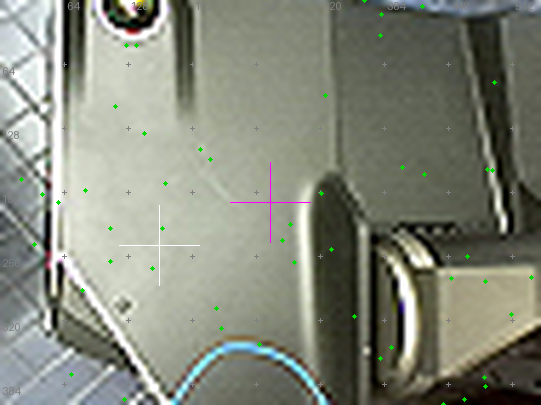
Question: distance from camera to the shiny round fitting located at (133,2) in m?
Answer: It's 0.409 m away.

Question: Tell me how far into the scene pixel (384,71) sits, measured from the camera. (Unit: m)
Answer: Depth: 0.527 m.

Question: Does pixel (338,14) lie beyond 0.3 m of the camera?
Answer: Yes.

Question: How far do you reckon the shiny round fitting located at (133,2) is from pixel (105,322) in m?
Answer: Close to 0.242 m.

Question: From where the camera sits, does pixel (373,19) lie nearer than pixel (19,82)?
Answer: Yes.

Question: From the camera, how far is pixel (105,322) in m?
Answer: Around 0.376 m.

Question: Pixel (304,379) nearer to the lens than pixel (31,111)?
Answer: Yes.

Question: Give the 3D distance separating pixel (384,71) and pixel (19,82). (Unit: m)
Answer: 0.444 m or so.

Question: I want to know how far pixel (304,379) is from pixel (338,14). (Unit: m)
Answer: I'd say 0.362 m.

